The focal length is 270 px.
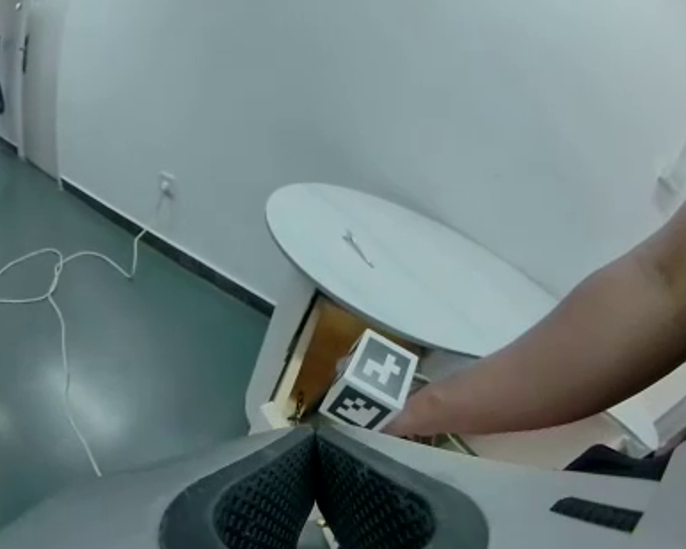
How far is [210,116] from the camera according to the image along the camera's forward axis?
0.923m

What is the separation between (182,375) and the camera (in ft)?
2.815

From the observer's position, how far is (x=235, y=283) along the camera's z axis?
1.243 m

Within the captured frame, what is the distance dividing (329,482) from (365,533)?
0.025 m

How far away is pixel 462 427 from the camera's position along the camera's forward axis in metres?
0.249

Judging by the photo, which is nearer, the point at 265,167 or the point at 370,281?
the point at 370,281

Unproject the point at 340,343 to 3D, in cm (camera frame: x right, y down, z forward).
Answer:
(-0.4, 14.5, 54.9)

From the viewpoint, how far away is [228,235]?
1137 millimetres

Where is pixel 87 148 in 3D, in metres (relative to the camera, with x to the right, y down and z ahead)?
(-1.535, -0.829, 1.155)

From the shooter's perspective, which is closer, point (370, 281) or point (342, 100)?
point (370, 281)

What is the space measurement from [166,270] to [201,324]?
0.404 m

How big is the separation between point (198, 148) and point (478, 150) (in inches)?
41.62

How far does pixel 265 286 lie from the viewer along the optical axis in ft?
3.929

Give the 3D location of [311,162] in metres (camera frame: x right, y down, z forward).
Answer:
(-0.102, -0.394, 0.906)

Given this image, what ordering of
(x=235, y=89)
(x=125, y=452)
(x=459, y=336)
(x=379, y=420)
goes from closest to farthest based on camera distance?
(x=379, y=420) → (x=459, y=336) → (x=125, y=452) → (x=235, y=89)

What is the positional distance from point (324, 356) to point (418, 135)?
0.698m

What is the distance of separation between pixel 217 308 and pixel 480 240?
1.144 meters

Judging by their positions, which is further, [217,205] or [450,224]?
[217,205]

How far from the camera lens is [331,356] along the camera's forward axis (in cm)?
54.0

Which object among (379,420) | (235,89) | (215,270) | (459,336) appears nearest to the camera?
(379,420)

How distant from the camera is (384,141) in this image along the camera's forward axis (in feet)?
2.679

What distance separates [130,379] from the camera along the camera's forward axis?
74.1cm

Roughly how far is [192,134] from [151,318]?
82.4cm
